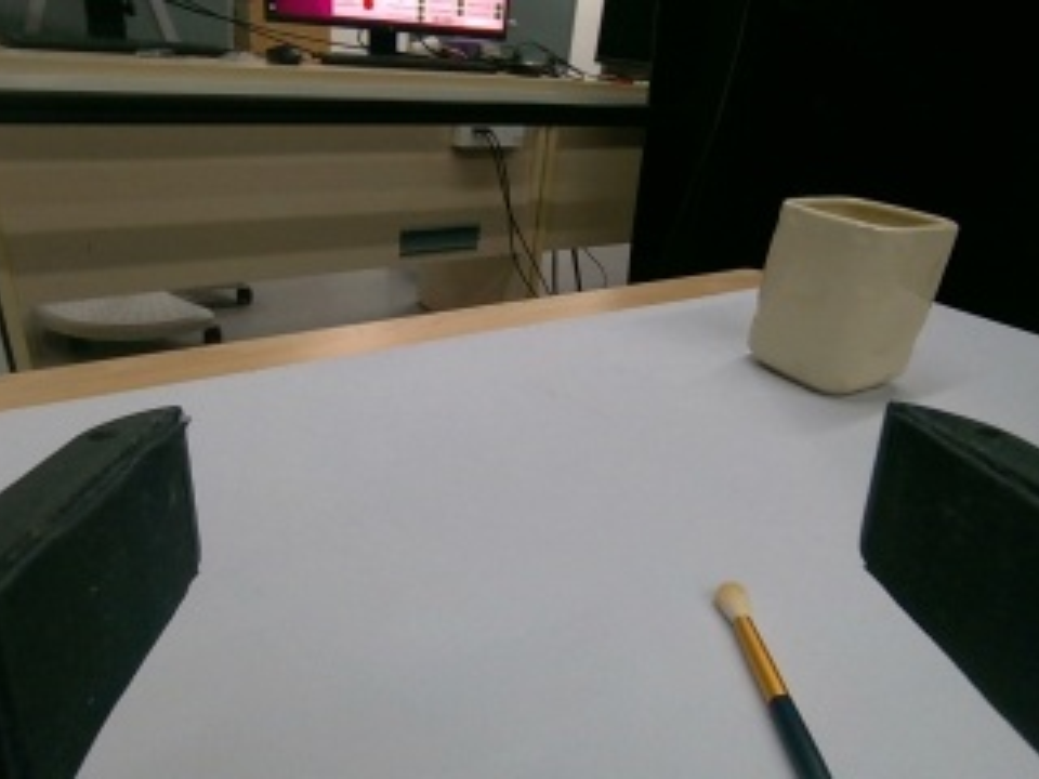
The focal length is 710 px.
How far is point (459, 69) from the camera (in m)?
1.649
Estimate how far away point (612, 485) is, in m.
0.334
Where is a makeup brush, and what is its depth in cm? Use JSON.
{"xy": [735, 605], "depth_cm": 25.7}
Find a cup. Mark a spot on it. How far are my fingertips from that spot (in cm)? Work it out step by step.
Where the fingertips would meet: pixel (515, 436), depth ≈ 11.4 cm
Cup: pixel (858, 254), depth ≈ 39.8 cm
Ahead = object depth − fingertip depth = 39.8 − 11.4 = 28.4 cm
Right of the fingertips ≈ 21.9 cm
Down from the fingertips ≈ -8.4 cm
Straight-line distance = √(ahead² + right² + down²) = √(28.4² + 21.9² + (-8.4)²) = 36.8 cm
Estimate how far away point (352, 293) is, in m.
2.340
